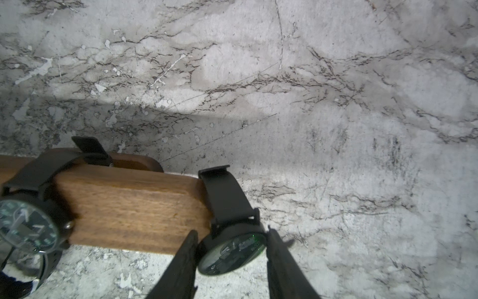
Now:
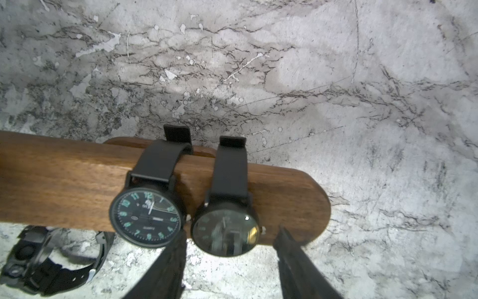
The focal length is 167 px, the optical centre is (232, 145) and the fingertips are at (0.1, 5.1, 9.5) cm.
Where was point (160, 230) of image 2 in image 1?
[45, 236]
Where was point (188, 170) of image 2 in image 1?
[64, 178]
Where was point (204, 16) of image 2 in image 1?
[125, 29]
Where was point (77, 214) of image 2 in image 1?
out of view
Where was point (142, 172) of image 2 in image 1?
[18, 182]
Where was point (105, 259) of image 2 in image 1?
[55, 270]
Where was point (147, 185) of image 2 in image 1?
[21, 194]
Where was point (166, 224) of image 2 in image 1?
[47, 231]
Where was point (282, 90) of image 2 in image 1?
[209, 87]
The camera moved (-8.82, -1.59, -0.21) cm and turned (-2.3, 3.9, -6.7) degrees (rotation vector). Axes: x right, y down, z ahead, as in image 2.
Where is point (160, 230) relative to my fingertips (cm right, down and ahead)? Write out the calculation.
In image 1: (45, 236)
Lens distortion: small
Without the rotation = (45, 236) rotated by (2.3, -3.9, 6.7) degrees = (11, 210)
Disparity in x = 11 - 160 = -149 px
Pixels from centre = 11 - 232 = -221 px
Depth = (focal length * move right - pixels from centre * move ahead) / disparity = (167 * (-8.82) - (-221) * (-0.21)) / (-149) = (-1472.94 - 46.41) / (-149) = -1519.35 / (-149) = 10.2 cm
Right of the camera ≈ -4.4 cm
Down from the camera ≈ 4.8 cm
Offset = (right, down, depth) - fingertips = (-4.4, 4.8, 10.2) - (0.1, 5.1, 9.5) = (-4.5, -0.3, 0.7) cm
If I closed now, would that point be between the fingertips? maybe
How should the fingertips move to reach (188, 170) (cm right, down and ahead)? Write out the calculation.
In image 1: (64, 178)
Lens distortion: small
Without the rotation = (64, 178) rotated by (2.3, -3.9, 6.7) degrees = (38, 151)
Disparity in x = 38 - 188 = -150 px
Pixels from centre = 38 - 232 = -194 px
Depth = (focal length * move right - pixels from centre * move ahead) / disparity = (167 * (-8.82) - (-194) * (-0.21)) / (-150) = (-1472.94 - 40.74) / (-150) = -1513.68 / (-150) = 10.1 cm
Right of the camera = (x - centre x) * depth / focal length = (188 - 232) * 10.1 / 167 = -2.7 cm
Down from the camera = (y - centre y) * depth / focal length = (170 - 145) * 10.1 / 167 = 1.5 cm
Offset = (right, down, depth) - fingertips = (-2.7, 1.5, 10.1) - (0.1, 5.1, 9.5) = (-2.8, -3.6, 0.6) cm
If I closed now, would that point be between the fingertips? no
